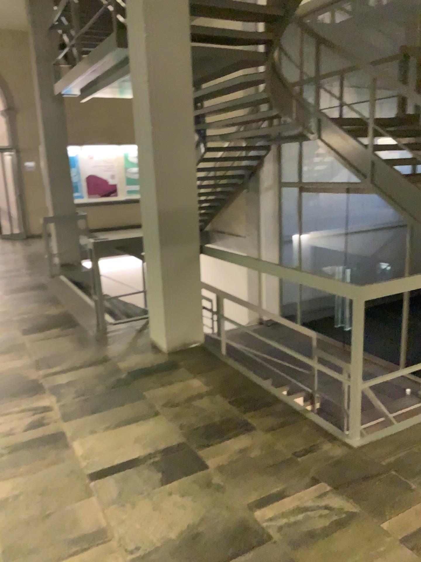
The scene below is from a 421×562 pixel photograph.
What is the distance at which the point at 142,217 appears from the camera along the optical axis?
4031 millimetres

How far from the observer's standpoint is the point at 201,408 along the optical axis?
3.07 m

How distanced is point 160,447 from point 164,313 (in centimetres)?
149

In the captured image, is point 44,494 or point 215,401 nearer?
point 44,494

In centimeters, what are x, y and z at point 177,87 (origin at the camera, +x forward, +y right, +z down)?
(360, -25, -143)

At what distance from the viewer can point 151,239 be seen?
399cm

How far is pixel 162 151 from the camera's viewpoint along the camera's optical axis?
147 inches

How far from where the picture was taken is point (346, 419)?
8.66 ft

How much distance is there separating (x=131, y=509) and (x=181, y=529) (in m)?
0.27

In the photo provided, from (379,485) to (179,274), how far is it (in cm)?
222

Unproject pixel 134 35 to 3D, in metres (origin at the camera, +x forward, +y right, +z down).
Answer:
(3.63, -0.59, -1.85)

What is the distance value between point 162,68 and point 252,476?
9.60 feet

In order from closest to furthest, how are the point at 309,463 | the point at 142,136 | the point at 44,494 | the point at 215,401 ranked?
the point at 44,494 < the point at 309,463 < the point at 215,401 < the point at 142,136

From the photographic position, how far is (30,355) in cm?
405

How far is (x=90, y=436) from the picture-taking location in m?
2.77

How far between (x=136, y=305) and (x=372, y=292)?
282 centimetres

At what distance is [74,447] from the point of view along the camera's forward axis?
2.67 meters

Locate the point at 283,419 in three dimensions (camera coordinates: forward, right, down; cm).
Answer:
(289, 45, 89)

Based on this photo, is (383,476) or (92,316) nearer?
(383,476)

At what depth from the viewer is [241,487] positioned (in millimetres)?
2285

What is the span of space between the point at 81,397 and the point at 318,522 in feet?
6.08

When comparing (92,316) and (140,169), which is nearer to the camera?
(140,169)

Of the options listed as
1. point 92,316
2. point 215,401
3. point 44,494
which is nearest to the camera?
point 44,494
